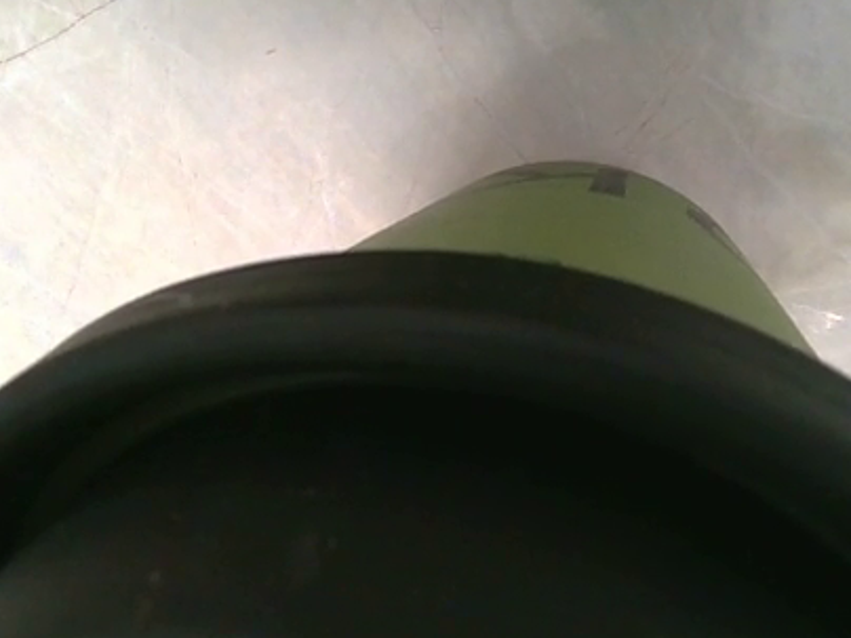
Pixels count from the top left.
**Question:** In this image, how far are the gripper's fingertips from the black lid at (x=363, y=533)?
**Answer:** 5.5 centimeters.

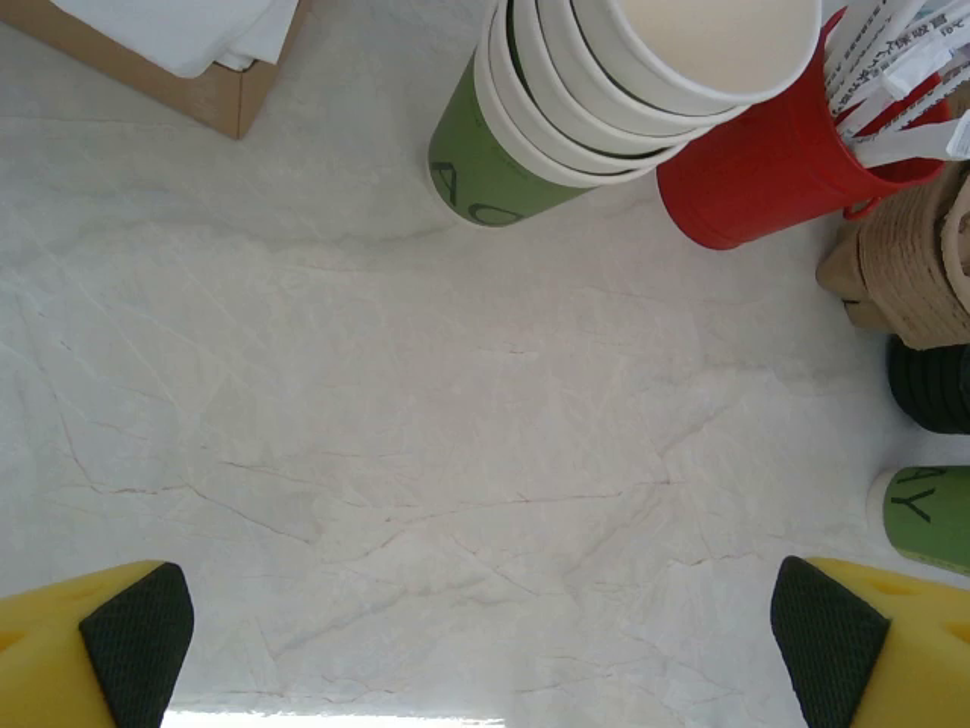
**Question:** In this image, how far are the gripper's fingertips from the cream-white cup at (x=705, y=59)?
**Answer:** 15.6 centimeters.

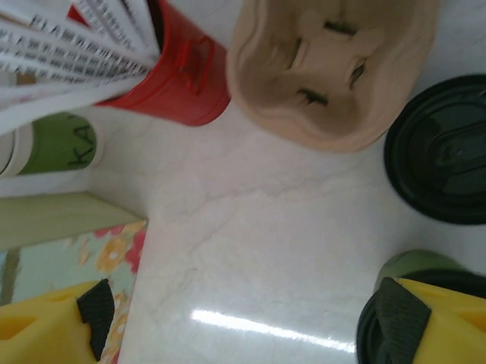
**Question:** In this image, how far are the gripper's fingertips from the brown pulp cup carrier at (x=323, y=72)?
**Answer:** 17.5 centimeters.

